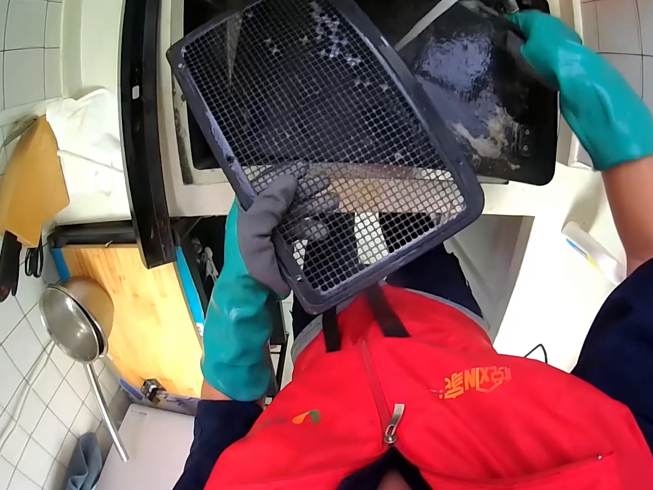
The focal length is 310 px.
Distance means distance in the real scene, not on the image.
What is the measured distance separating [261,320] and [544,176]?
46.1 centimetres

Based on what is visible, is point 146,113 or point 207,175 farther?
point 207,175

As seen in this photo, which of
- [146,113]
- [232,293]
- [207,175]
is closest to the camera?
[232,293]

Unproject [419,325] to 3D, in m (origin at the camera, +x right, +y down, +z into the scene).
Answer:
(0.138, 0.119, 0.441)

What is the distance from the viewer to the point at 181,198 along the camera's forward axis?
524 millimetres

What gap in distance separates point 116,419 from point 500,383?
1.090m

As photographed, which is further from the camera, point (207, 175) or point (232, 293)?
point (207, 175)

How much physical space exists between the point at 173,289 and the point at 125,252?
122 mm

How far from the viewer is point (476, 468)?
0.144 metres

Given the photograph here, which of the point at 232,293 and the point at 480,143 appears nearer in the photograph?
the point at 232,293

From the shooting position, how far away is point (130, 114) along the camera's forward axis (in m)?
0.406

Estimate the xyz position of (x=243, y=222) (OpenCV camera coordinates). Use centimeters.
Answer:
(-9.3, -2.5, 34.1)

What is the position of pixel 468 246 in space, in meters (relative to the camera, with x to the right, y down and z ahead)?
(0.458, 0.006, 0.943)

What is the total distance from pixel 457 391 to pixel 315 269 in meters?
0.211

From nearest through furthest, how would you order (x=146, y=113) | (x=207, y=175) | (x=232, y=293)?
(x=232, y=293) → (x=146, y=113) → (x=207, y=175)

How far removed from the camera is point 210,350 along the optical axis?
0.362m

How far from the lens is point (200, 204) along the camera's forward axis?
529mm

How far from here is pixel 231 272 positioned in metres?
0.349

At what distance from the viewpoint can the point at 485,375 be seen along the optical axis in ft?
0.688

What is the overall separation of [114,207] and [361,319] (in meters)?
0.512

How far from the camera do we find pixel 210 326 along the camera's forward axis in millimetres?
367

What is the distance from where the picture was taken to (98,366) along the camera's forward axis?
0.691 m

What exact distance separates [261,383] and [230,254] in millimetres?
181
